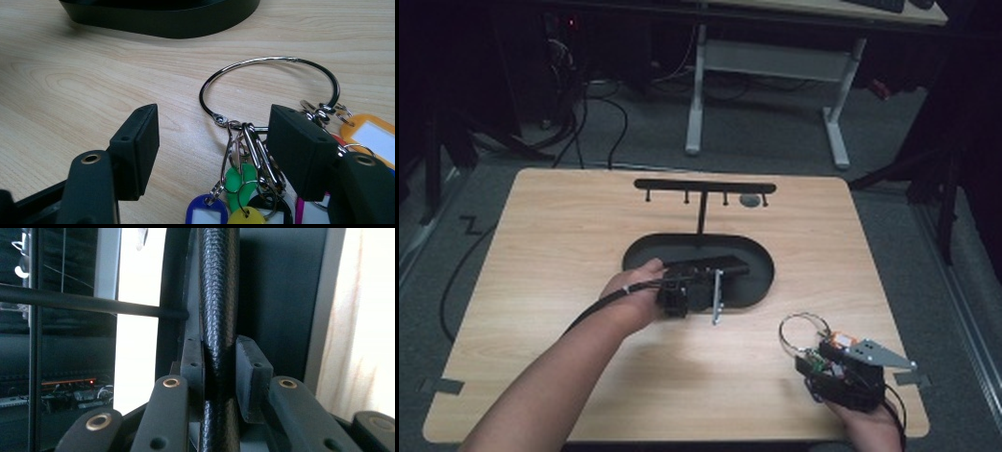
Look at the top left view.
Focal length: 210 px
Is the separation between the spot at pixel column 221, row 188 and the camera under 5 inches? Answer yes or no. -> Yes.
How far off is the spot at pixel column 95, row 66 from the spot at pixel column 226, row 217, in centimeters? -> Straight line: 19.1 centimeters.
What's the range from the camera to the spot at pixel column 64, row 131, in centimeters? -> Looks like 16.7 centimeters.
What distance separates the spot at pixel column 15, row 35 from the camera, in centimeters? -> Depth: 30.1 centimeters.
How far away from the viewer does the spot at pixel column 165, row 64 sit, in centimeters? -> 19.6 centimeters from the camera.
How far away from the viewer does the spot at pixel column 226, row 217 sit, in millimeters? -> That's 105 millimeters.
